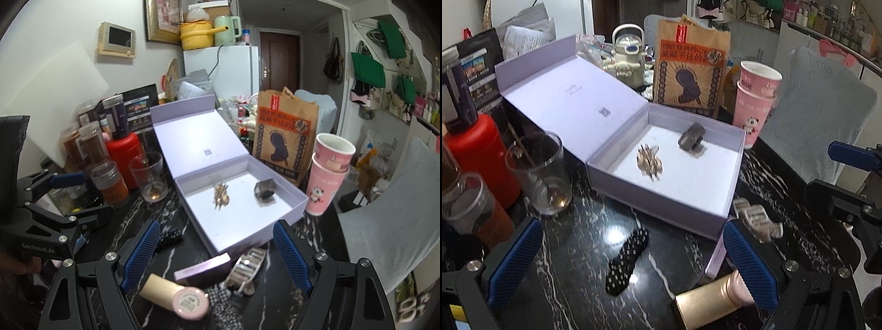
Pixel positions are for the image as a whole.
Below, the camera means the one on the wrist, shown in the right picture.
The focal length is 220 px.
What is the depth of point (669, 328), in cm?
20.3
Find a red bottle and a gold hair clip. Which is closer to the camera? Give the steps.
Red bottle: pixel (482, 157), depth ≈ 26.3 cm
Gold hair clip: pixel (650, 160), depth ≈ 39.1 cm
Compare the depths: 26.3 < 39.1
Closer: red bottle
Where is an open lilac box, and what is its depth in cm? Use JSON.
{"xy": [657, 199], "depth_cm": 30.4}
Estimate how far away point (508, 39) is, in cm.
50.9
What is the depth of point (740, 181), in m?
0.379
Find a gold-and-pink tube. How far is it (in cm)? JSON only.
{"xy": [711, 301], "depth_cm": 19.4}
